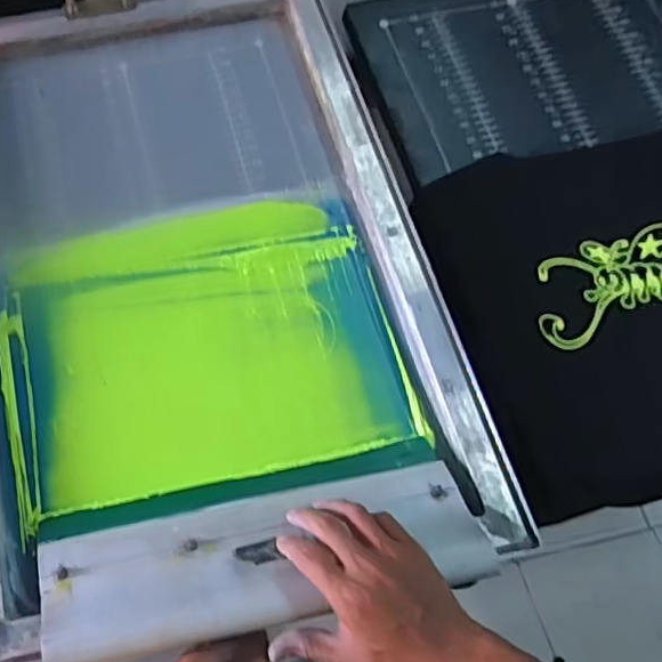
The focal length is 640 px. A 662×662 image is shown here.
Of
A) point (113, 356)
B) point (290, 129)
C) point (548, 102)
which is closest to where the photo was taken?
point (113, 356)

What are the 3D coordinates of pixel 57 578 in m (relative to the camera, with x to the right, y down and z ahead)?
(-0.216, 0.196, 0.461)

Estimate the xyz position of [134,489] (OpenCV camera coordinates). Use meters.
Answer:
(-0.173, 0.137, 0.523)

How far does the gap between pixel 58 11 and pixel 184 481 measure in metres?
0.544

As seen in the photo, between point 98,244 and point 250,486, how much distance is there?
11.18 inches

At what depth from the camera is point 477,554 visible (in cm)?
53.0

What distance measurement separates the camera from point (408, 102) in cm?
76.6

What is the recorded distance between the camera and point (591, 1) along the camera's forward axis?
2.819ft

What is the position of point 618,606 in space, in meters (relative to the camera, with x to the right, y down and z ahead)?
(0.515, 0.538, 1.409)

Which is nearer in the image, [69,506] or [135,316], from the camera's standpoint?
[69,506]

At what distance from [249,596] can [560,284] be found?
0.435 metres

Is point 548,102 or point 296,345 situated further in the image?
point 548,102

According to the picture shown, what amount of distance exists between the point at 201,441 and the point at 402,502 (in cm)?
17.4

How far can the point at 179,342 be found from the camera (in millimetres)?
592

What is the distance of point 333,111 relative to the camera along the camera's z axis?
71.5 cm

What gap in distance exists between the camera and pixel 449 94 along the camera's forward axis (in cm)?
77.8

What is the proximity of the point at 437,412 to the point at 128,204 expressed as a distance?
36.1 cm

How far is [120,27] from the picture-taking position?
70.0 centimetres

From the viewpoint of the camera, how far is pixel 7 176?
61.3cm

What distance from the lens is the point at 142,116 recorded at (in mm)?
673

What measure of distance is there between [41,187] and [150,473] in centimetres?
32.1

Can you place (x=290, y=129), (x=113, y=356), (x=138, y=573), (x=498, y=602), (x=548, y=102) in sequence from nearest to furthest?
(x=138, y=573) < (x=113, y=356) < (x=290, y=129) < (x=548, y=102) < (x=498, y=602)

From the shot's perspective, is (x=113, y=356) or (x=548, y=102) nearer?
(x=113, y=356)
